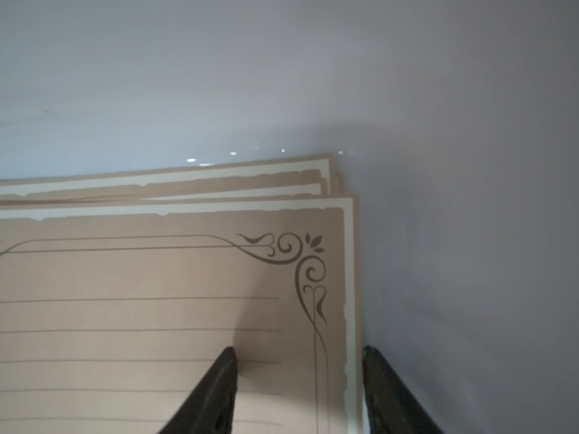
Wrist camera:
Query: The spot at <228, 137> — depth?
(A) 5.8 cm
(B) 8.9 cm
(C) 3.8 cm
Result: (B) 8.9 cm
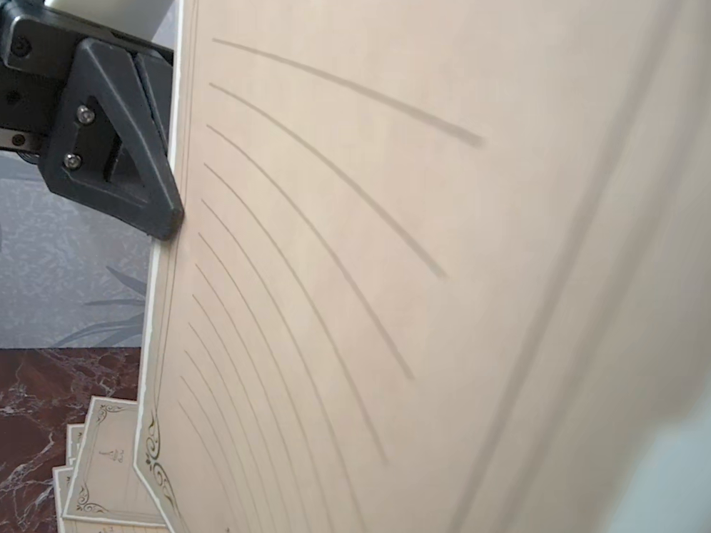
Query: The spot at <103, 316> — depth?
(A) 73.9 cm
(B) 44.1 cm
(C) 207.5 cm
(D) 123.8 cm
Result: (A) 73.9 cm
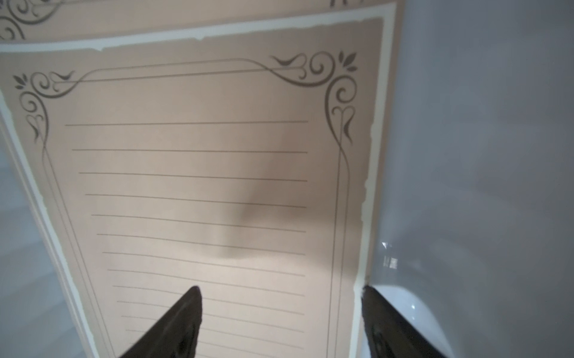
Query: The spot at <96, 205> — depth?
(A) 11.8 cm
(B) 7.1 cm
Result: (A) 11.8 cm
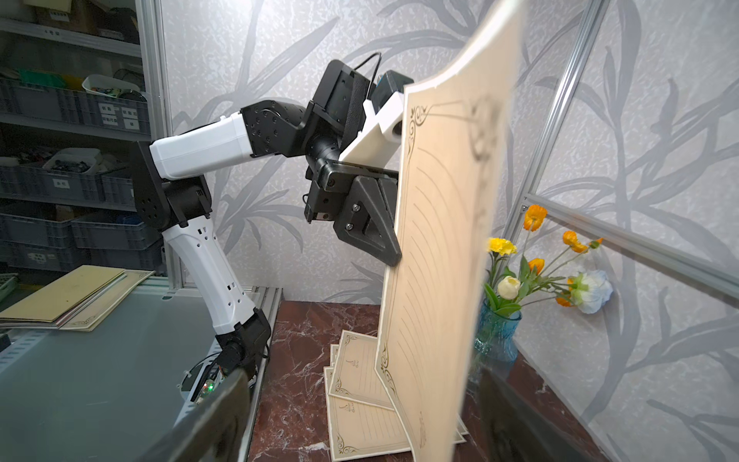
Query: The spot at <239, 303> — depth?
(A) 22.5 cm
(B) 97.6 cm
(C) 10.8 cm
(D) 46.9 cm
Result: (D) 46.9 cm
